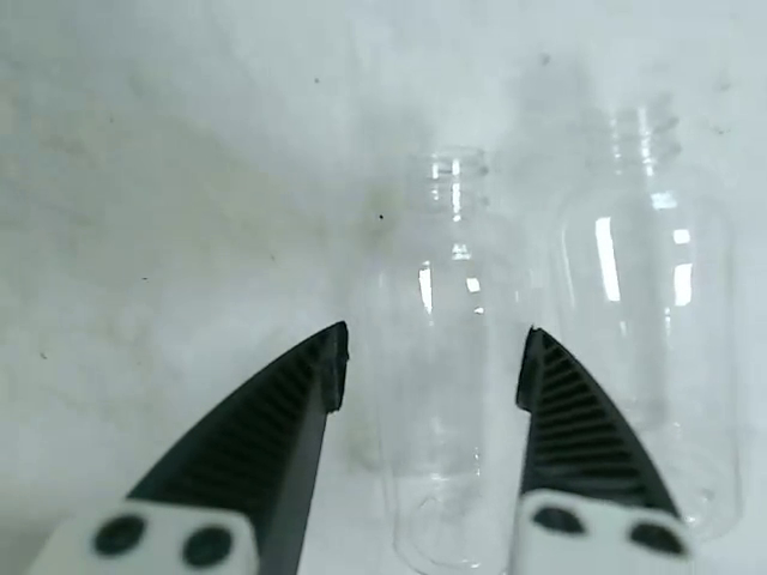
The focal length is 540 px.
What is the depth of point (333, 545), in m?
0.182
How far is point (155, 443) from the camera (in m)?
0.168
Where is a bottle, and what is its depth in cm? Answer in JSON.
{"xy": [642, 242], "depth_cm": 14.8}
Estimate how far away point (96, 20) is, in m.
0.128
